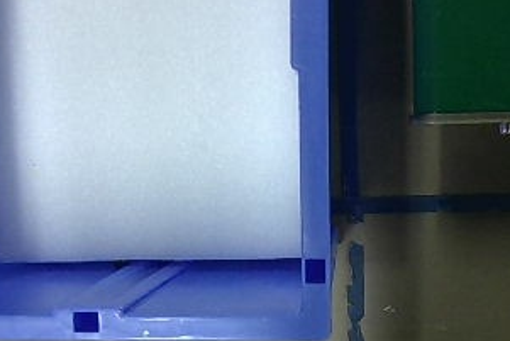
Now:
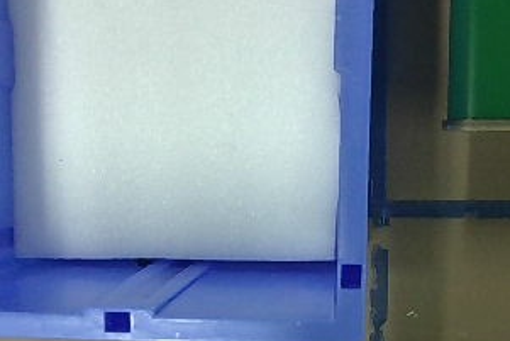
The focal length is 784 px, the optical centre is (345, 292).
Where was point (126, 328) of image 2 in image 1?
[94, 327]
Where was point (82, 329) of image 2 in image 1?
[51, 330]
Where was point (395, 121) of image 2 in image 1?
[366, 117]
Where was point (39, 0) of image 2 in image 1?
[8, 7]
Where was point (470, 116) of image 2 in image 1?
[434, 110]
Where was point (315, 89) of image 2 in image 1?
[284, 87]
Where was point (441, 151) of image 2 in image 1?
[412, 146]
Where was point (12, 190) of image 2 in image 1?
out of view
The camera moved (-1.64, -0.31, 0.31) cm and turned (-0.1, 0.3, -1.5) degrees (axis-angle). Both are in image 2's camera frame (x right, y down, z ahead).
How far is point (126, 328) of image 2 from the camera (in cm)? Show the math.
Match in image 1: (94, 327)
Lens distortion: small
With the camera's turn undone = (94, 327) rotated by (0.1, -0.3, 1.5) degrees = (89, 319)
Disparity in x = 89 - 126 = -37 px
Pixels from centre = 89 - 345 = -256 px
Depth = (focal length · move right - pixels from centre · move ahead) / disparity = (784 · (-1.64) - (-256) · 0.31) / (-37) = (-1285.76 - (-79.36)) / (-37) = -1206.4 / (-37) = 32.6 cm
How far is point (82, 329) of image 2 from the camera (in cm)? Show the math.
Match in image 1: (51, 330)
Lens distortion: small
With the camera's turn undone = (51, 330) rotated by (0.1, -0.3, 1.5) degrees = (45, 321)
Disparity in x = 45 - 82 = -37 px
Pixels from centre = 45 - 345 = -300 px
Depth = (focal length · move right - pixels from centre · move ahead) / disparity = (784 · (-1.64) - (-300) · 0.31) / (-37) = (-1285.76 - (-93)) / (-37) = -1192.76 / (-37) = 32.2 cm
